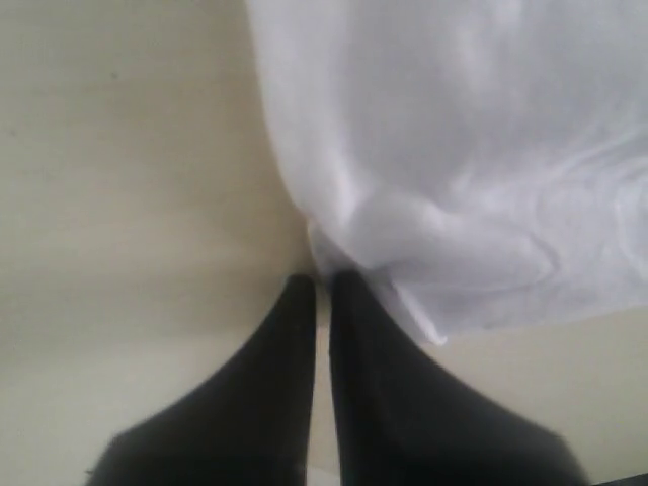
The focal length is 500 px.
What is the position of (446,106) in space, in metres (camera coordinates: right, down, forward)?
(0.026, -0.024, 0.106)

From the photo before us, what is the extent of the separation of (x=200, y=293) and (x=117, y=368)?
32mm

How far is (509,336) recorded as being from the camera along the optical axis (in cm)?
16.2

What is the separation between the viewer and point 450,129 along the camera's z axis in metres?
0.11

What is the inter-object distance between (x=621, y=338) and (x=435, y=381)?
131 mm

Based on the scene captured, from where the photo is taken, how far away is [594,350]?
0.17 metres

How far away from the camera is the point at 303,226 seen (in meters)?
0.12

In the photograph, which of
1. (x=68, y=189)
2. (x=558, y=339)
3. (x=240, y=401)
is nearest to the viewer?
(x=240, y=401)

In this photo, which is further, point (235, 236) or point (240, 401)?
point (235, 236)

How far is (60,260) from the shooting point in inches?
4.23

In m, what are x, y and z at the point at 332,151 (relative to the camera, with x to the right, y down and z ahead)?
(0.002, -0.015, 0.106)

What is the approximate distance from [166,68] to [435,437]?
7.3 cm

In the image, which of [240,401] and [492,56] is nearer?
[240,401]

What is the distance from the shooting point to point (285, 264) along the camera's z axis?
0.12 m

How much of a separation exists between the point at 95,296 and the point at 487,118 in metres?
0.10

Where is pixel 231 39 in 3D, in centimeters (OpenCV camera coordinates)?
(-1.6, -3.2, 8.8)

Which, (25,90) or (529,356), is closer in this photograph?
(25,90)

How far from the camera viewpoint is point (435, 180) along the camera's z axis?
118 millimetres

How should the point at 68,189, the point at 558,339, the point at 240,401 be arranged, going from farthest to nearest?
1. the point at 558,339
2. the point at 68,189
3. the point at 240,401

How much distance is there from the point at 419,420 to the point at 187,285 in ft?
0.23

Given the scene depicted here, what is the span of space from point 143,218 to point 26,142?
0.99 inches

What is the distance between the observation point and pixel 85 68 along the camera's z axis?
8.6 cm

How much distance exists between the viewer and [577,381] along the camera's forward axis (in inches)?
7.25
